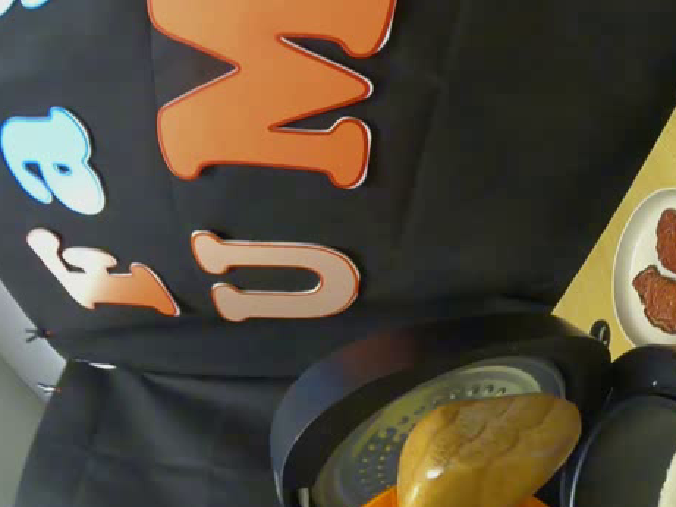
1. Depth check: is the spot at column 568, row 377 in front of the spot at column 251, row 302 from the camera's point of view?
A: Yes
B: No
A
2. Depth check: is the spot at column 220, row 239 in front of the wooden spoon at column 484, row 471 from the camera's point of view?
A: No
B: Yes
A
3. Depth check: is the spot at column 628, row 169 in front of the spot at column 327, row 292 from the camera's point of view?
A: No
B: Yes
B
